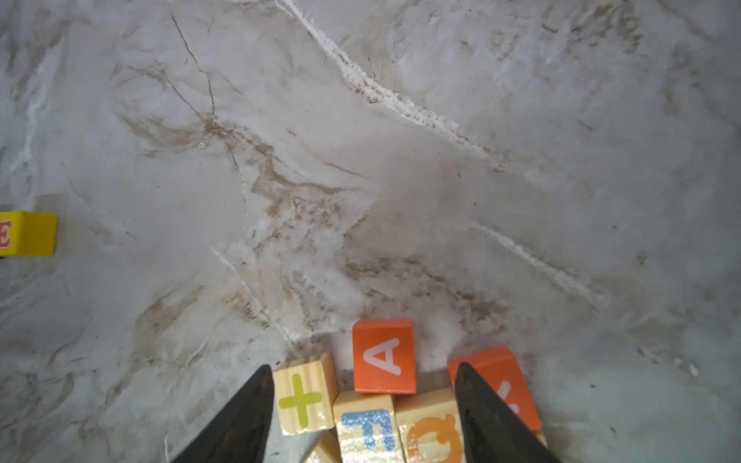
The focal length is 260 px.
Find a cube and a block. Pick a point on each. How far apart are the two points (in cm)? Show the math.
Cube: at (364, 412), depth ≈ 12.3 cm
Block: at (384, 365), depth ≈ 12.3 cm
Difference in the image plane ≈ 2.3 cm
Depth difference = 12.3 − 12.3 = 0.0 cm
Total distance = √(difference in the image plane² + depth difference²) = √(2.3² + 0.0²) = 2.3 cm
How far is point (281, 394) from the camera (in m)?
0.13
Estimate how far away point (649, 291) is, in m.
0.12
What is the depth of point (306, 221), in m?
0.16
